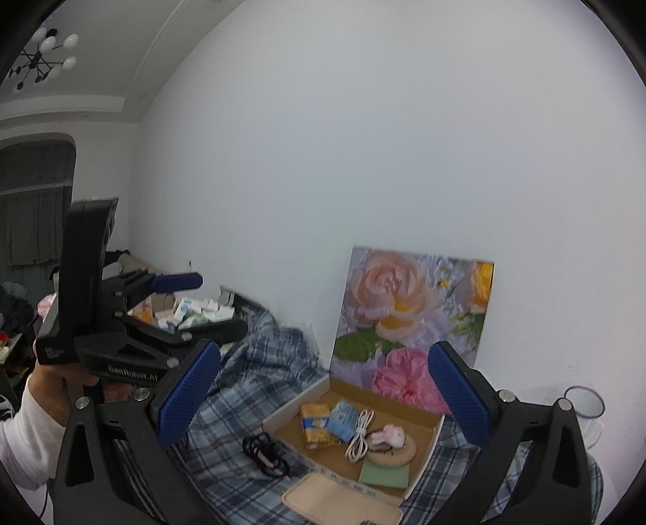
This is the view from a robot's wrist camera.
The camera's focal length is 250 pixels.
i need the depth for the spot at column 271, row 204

It's 27.2 in away.

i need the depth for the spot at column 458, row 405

It's 2.9 in away.

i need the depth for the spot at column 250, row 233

It's 29.9 in away.

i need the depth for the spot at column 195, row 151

It's 39.1 in away.

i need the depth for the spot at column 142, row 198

It's 67.0 in away.

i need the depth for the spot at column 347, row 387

It's 17.0 in away.

